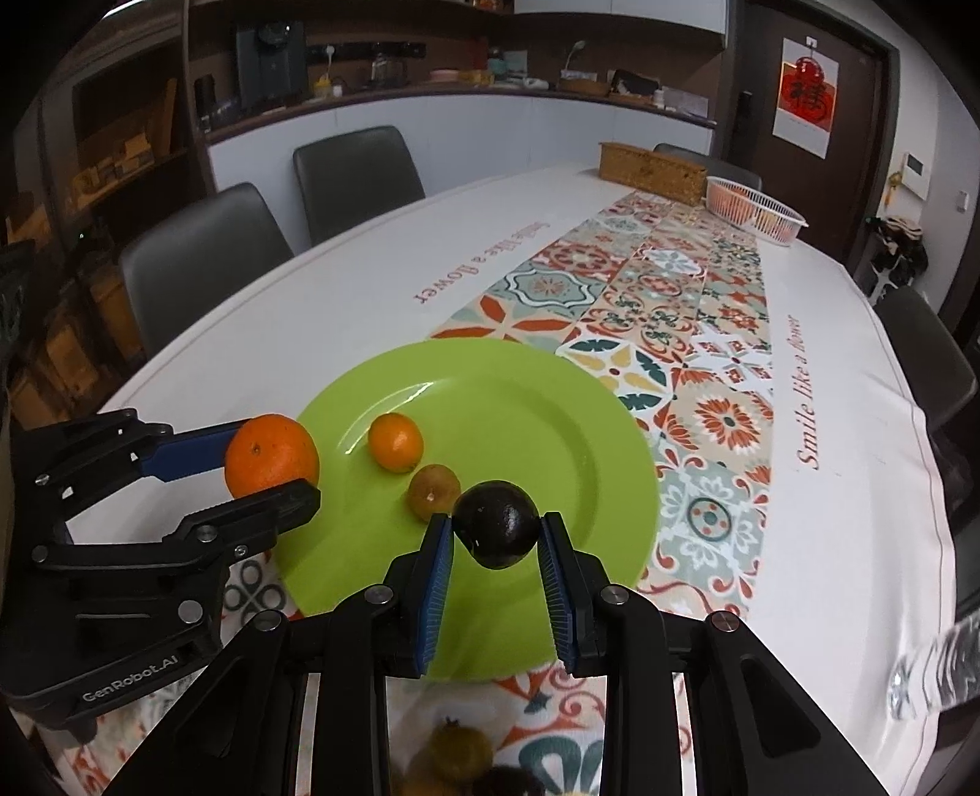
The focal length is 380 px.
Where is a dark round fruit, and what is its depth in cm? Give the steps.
Pixel: (495, 518)
Edges: (471, 487), (523, 556)
Apparent size = √((523 − 471)² + (556 − 487)²) = 86 px
Real size ≈ 2.7 cm
Distance = focal length × real size / apparent size = 380 × 2.7 / 86 = 11.9 cm
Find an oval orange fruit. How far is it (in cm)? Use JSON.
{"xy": [270, 452], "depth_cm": 11.9}
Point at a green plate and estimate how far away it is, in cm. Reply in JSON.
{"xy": [515, 413], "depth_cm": 23.9}
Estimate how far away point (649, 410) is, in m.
0.25
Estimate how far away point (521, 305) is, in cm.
33.6
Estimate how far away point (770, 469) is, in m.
0.22
